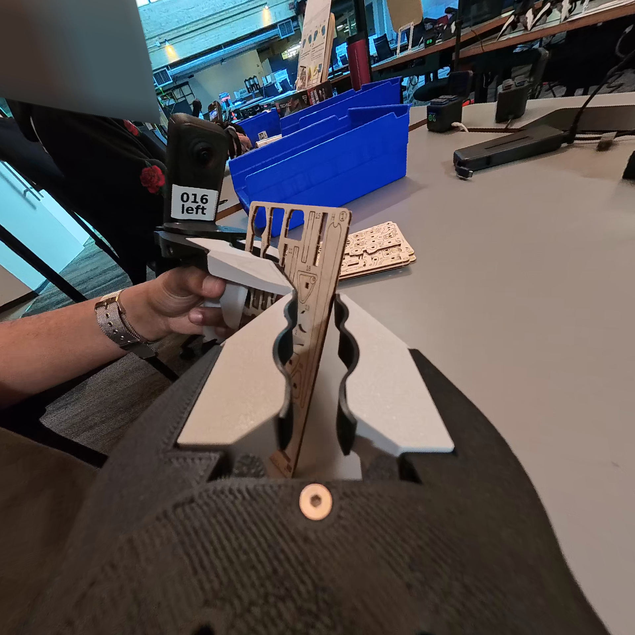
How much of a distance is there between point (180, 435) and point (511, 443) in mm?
173

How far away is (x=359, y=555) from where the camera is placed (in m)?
0.043

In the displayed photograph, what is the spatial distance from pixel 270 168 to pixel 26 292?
4350 millimetres

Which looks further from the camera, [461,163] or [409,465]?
[461,163]

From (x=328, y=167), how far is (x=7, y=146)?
0.894m

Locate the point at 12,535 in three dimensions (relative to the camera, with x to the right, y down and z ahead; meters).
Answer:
(-0.196, 0.140, 0.171)

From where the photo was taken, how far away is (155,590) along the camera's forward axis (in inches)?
1.57

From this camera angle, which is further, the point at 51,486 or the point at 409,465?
the point at 51,486

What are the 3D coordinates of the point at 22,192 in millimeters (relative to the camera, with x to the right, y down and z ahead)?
(-3791, -1610, 3426)

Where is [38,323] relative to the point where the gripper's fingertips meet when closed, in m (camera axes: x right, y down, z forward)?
(-0.301, 0.021, 0.135)

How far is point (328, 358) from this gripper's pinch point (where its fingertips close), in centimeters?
9.7

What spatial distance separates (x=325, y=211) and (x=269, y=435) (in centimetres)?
10.7

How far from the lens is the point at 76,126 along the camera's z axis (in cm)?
65.1

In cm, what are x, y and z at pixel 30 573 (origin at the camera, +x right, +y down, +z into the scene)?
(-17.5, 15.6, 16.3)

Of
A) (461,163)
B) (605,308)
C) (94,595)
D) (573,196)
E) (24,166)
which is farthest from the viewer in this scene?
(24,166)

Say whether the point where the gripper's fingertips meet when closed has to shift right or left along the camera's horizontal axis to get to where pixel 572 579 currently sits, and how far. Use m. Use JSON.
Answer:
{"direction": "right", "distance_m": 0.042}

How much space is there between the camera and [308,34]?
1.012 meters

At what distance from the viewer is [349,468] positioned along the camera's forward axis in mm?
167

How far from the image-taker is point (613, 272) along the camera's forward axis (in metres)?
0.211

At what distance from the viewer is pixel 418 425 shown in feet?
0.223

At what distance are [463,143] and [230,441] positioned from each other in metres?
0.650

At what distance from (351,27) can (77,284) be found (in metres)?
6.329

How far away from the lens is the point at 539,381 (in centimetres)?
17.1

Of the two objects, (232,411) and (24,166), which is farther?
(24,166)

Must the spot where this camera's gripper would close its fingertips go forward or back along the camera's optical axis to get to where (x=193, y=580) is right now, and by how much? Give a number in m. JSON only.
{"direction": "back", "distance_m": 0.112}

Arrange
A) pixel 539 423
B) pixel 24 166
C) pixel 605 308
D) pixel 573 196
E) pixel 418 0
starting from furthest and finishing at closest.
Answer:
pixel 418 0 > pixel 24 166 > pixel 573 196 > pixel 605 308 > pixel 539 423

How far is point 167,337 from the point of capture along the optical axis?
5.407ft
